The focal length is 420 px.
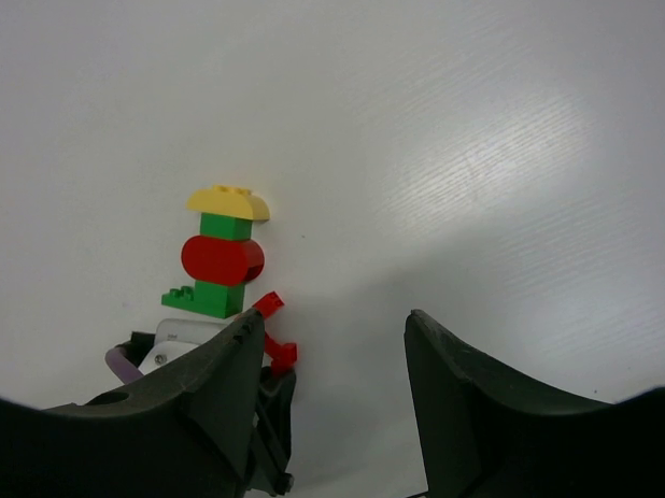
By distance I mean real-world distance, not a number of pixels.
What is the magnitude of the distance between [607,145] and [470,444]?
29.5 cm

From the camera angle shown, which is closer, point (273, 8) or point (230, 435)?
point (230, 435)

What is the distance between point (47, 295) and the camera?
442 millimetres

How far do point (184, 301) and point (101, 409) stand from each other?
0.308 m

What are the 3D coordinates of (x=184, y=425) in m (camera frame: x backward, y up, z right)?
(-0.069, -0.029, -0.024)

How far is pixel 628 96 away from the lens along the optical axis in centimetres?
28.6

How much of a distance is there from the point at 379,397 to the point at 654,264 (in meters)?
0.227

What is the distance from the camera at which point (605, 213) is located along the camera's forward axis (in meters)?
0.295

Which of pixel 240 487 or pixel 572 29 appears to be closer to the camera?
pixel 240 487

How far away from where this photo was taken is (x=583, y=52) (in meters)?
0.291

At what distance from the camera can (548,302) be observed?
31.0 centimetres

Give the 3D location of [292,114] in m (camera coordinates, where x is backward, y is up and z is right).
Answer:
(-0.354, 0.112, -0.034)

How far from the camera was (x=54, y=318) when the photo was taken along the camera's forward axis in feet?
1.452

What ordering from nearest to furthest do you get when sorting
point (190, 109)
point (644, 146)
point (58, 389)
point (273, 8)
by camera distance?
point (644, 146) → point (273, 8) → point (190, 109) → point (58, 389)

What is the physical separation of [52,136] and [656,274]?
1.776 ft

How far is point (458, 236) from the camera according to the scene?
32.4cm

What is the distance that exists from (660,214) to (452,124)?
0.513 feet

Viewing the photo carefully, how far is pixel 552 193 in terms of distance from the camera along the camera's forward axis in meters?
0.304

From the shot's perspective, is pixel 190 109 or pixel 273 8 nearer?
pixel 273 8

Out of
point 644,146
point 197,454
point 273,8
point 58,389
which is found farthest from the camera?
point 58,389

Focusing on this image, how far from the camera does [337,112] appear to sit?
34.3 cm

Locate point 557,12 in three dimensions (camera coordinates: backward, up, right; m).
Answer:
(-0.294, 0.167, 0.159)

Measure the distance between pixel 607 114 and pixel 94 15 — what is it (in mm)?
449
